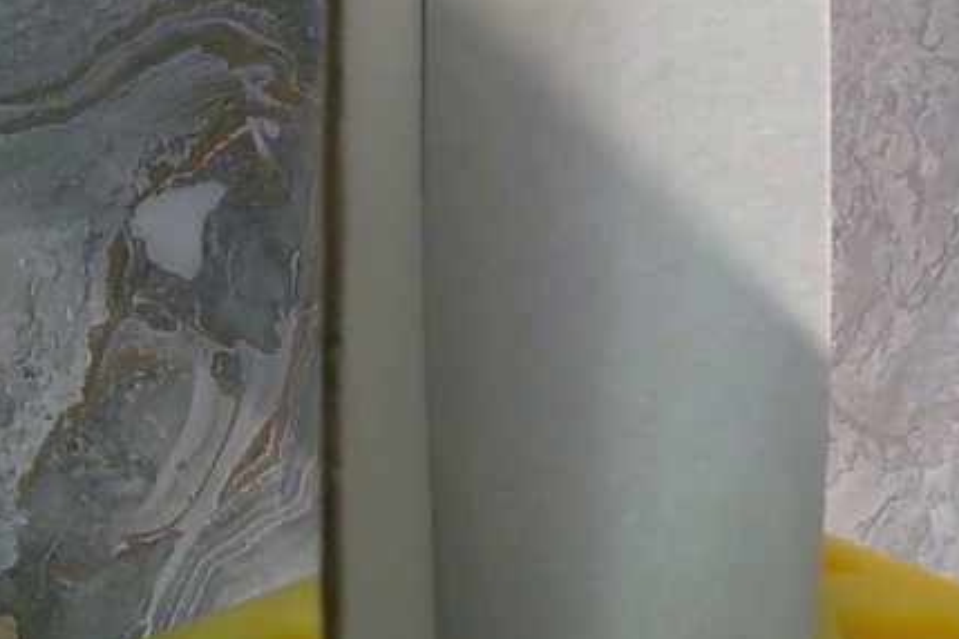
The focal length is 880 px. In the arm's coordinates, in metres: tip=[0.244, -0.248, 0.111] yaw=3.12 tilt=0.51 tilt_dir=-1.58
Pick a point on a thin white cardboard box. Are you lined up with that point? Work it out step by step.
Thin white cardboard box: at (631, 153)
Going straight down, the gripper lands at: (608, 572)
Error right in the picture ~ 0.002 m
Error up in the picture ~ 0.039 m
Picture right, in the arm's axes = (cos(yaw), sin(yaw)) = (cos(3.12), sin(3.12)) = (-1.000, 0.022)
Picture up, in the arm's axes = (-sin(yaw), cos(yaw)) = (-0.022, -1.000)
Move = error right * picture right + error up * picture up = 0.002 * (-1.000, 0.022) + 0.039 * (-0.022, -1.000) = (-0.003, -0.039) m
New position = tip + move = (0.244, -0.248) + (-0.003, -0.039) = (0.241, -0.287) m
Distance to move = sqrt((-0.003)**2 + (-0.039)**2) = 0.039 m
Lined up (within 0.02 m)? 0.039 >= 0.02, so no
